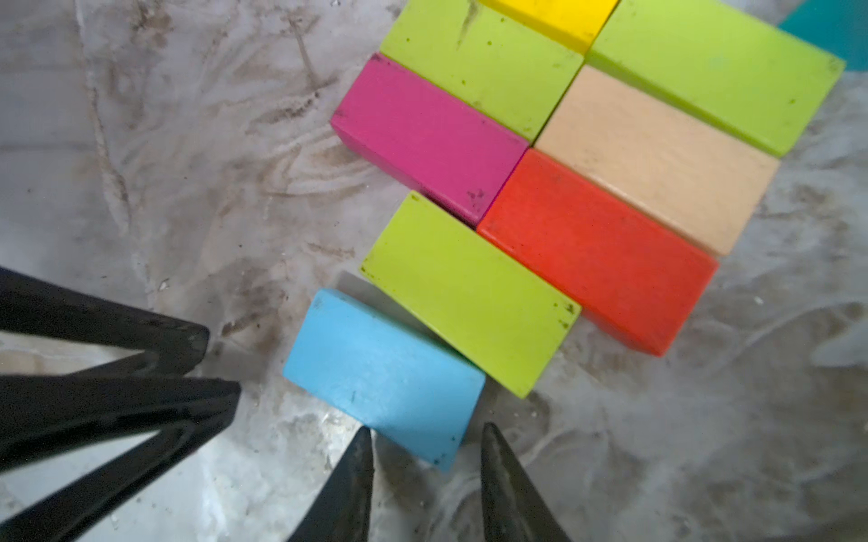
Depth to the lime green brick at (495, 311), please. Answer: ~8.7 centimeters
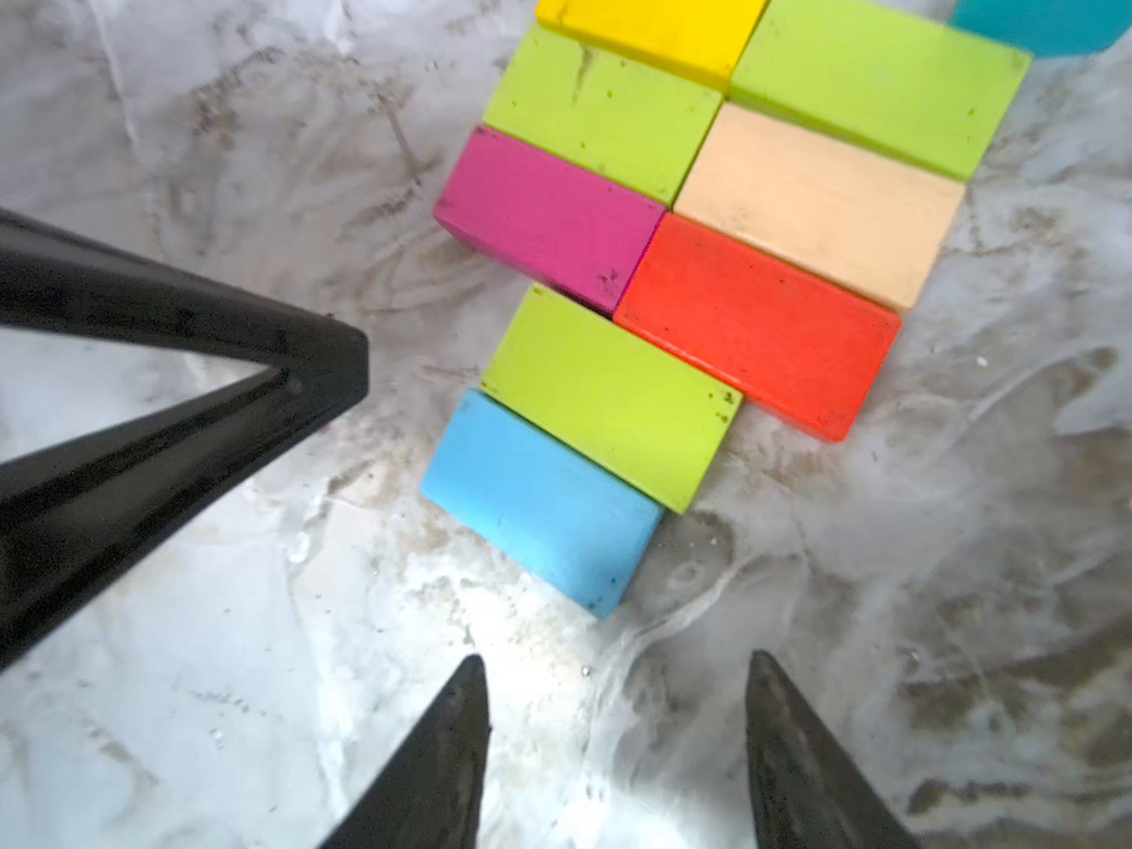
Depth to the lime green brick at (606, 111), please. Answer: ~13.2 centimeters
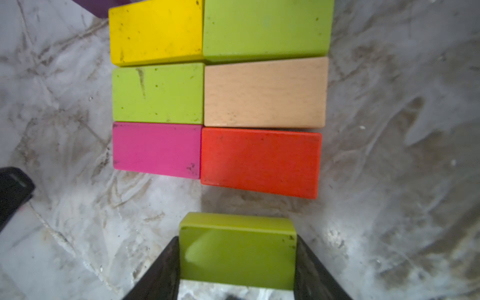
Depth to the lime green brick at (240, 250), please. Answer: ~8.4 centimeters
